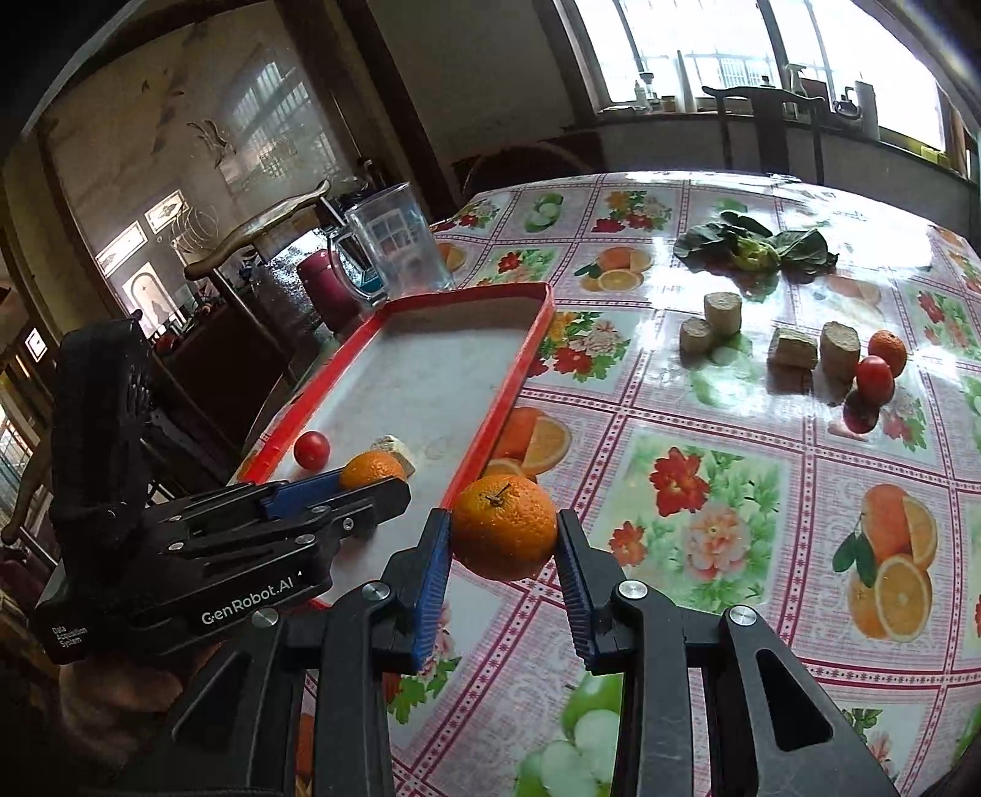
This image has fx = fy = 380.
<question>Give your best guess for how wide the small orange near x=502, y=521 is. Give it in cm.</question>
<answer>Probably around 3.2 cm.</answer>
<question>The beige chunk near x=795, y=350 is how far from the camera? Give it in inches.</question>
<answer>7.5 in, roughly.</answer>
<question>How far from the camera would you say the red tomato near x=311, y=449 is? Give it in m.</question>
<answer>Around 0.272 m.</answer>
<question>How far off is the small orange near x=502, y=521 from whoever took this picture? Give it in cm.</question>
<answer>I'd estimate 10.5 cm.</answer>
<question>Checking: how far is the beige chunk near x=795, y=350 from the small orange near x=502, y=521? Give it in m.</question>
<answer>It comes to 0.225 m.</answer>
